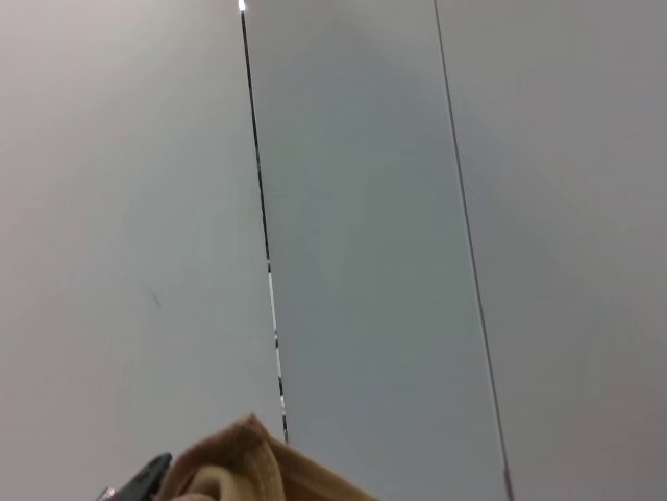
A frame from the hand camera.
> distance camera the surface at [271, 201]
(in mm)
approximately 913 millimetres
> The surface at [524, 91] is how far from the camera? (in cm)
approximately 55.6 centimetres
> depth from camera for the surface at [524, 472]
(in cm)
approximately 55.3 centimetres
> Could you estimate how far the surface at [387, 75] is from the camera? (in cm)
approximately 70.3 centimetres
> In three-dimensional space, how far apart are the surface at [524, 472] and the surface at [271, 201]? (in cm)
approximately 51.7 centimetres
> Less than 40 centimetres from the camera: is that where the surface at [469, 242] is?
nope
